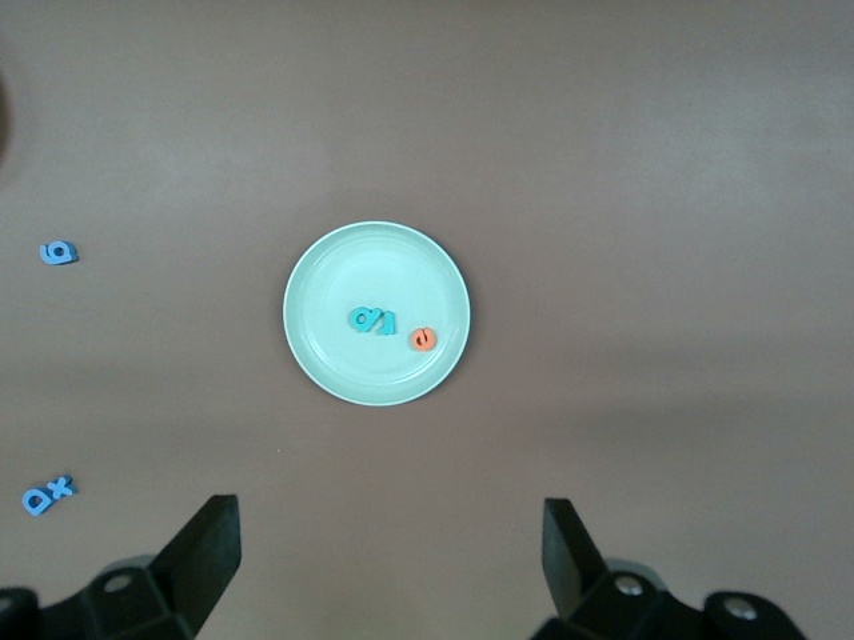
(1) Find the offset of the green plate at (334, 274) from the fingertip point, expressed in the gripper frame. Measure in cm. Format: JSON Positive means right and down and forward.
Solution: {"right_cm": -8.9, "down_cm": -6.5, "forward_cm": 40.7}
